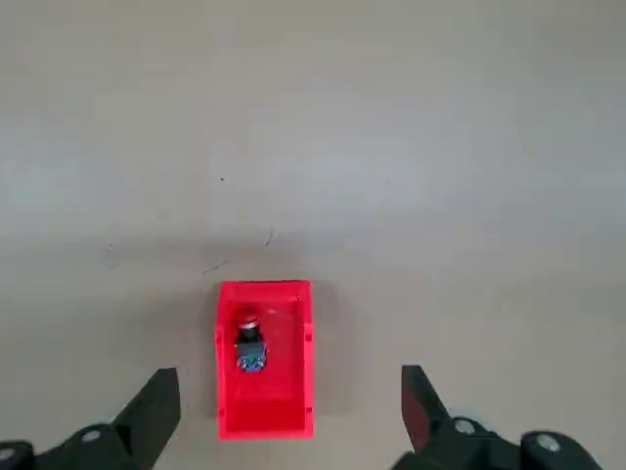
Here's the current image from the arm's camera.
Is the red box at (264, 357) positioned to the left or right of the gripper in this frame? Left!
How far do I need to slide sideways to line up with the dark bottle? Something like 7.5 centimeters to the left.
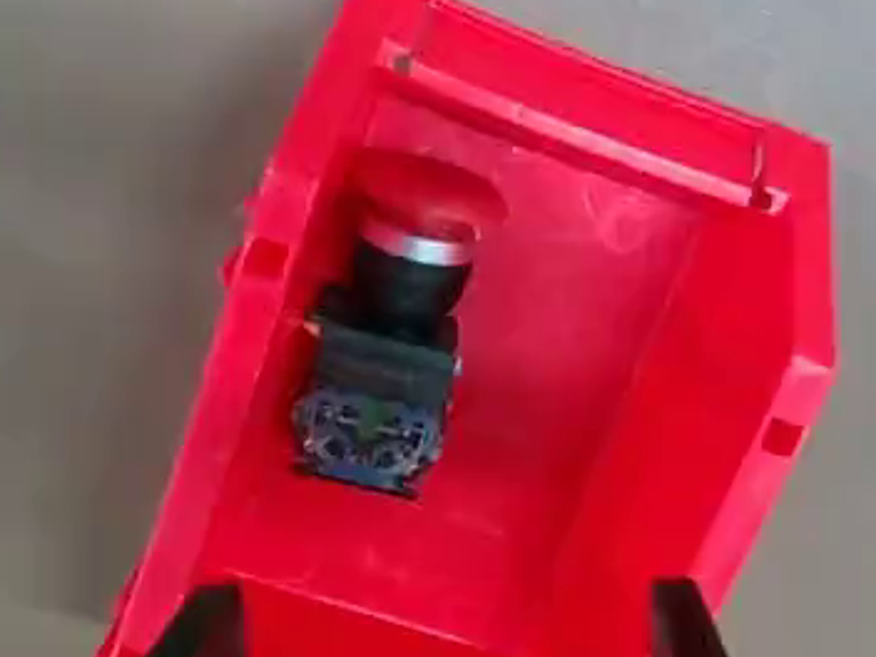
Is the red-capped bottle at (391, 337) positioned to the left or right of the gripper in this frame? Left!
How far do I need to slide sideways to line up with the red bin at (528, 518)? Something like 1.4 centimeters to the right.
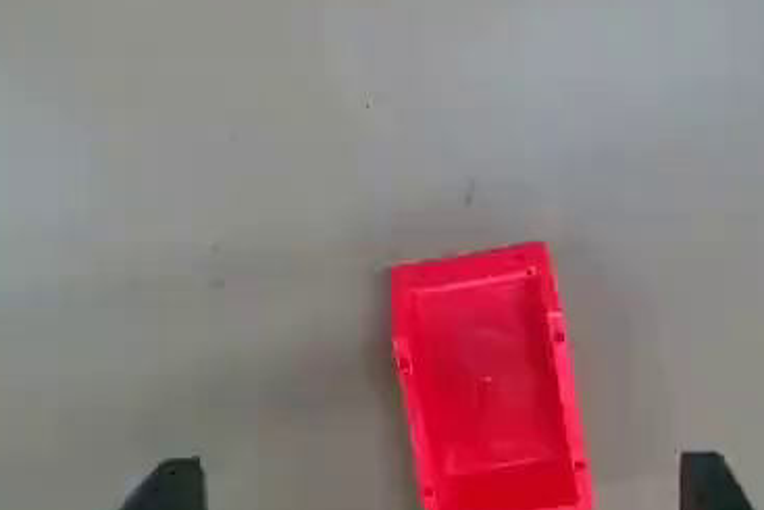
How far do I need to slide sideways to line up with the red box at (488, 390)? Something like 0.3 centimeters to the right.
